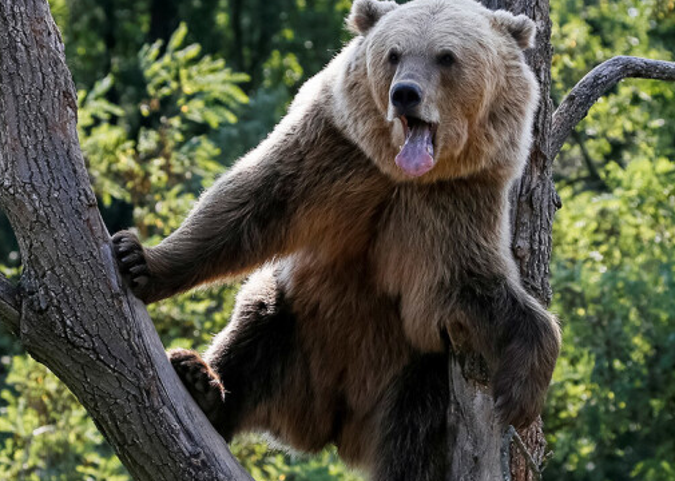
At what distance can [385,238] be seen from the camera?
33.5 feet

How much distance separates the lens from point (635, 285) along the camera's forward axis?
2236cm

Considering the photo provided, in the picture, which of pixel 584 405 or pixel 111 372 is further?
pixel 584 405

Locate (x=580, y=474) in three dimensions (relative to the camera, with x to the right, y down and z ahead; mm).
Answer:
(2205, 2126, 23817)

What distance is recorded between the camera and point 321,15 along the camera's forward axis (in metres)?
50.7

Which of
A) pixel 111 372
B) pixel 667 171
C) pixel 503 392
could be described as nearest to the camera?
pixel 111 372

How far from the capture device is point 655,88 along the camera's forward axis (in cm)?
3329

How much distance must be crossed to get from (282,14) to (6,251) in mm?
10308

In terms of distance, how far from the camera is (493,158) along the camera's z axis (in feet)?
32.9

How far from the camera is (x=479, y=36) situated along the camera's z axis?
394 inches

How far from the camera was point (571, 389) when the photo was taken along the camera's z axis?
72.1 ft

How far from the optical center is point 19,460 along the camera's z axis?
19899 millimetres

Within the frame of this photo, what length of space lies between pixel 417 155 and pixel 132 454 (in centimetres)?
192

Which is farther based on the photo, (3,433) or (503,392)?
(3,433)

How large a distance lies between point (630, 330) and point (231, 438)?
11704mm

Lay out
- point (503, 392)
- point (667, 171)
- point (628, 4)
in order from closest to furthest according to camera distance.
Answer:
point (503, 392) < point (667, 171) < point (628, 4)

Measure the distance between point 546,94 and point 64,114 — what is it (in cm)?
331

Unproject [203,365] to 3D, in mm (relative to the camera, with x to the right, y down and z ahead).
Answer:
(-501, 469, 9865)

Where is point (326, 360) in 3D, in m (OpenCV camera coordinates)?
(-0.04, 0.49, 10.68)

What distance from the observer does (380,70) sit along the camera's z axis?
983cm

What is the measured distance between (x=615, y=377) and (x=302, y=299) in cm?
1155

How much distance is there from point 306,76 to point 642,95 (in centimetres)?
1558

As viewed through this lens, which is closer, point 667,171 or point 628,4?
point 667,171
